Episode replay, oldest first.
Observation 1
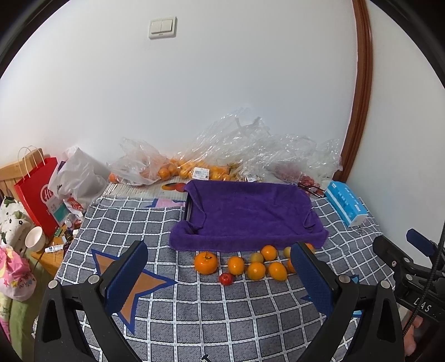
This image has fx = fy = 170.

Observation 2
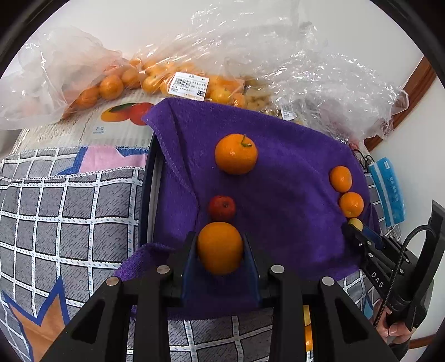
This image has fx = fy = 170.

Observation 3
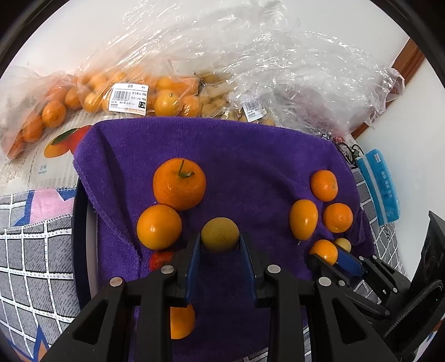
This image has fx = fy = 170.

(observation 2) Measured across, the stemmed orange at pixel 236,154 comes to 4.2 cm.
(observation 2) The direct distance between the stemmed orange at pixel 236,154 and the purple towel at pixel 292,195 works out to 9.1 cm.
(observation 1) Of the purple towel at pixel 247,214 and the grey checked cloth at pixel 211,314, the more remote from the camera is the purple towel.
